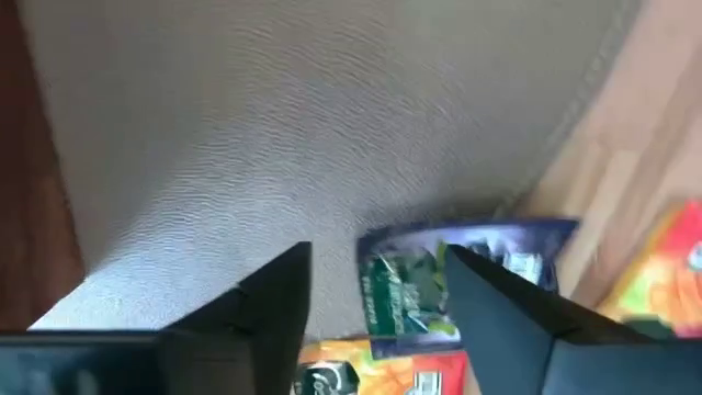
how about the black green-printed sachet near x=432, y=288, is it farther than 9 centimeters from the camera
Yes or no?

yes

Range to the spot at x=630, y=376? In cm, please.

4.6 centimeters

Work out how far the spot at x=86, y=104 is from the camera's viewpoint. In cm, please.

11.2 centimeters

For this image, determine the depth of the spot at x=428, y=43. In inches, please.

4.0 inches

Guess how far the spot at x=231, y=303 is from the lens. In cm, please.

6.6 centimeters

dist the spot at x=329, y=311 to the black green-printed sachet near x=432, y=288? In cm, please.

4.2 centimeters

